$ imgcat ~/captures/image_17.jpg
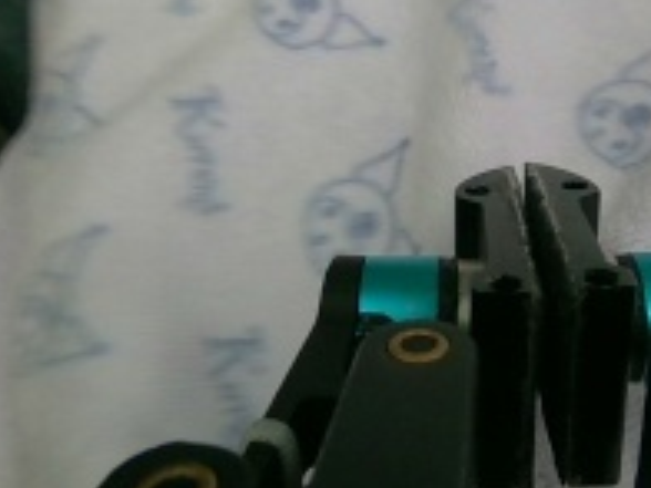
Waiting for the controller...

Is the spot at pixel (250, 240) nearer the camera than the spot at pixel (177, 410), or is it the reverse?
The spot at pixel (177, 410) is nearer.

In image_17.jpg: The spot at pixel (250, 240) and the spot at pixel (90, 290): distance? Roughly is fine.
~30 mm

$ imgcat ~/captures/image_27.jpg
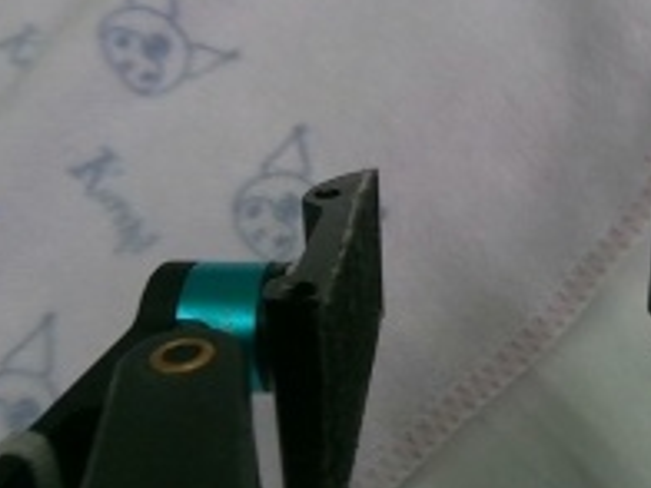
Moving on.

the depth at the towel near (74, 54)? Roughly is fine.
That's 171 mm.

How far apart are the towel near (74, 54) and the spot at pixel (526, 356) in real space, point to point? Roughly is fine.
About 120 mm.

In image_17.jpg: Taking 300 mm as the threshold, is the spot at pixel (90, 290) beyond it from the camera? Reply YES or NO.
NO

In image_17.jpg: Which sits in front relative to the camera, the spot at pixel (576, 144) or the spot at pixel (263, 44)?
the spot at pixel (576, 144)

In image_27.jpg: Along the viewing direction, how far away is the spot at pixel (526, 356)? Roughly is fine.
The depth is 125 mm.

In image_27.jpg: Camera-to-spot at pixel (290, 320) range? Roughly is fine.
Close to 74 mm.

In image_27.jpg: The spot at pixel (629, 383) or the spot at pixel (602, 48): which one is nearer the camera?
The spot at pixel (629, 383), by the look of it.

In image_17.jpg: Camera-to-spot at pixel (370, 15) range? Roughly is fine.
153 mm from the camera.

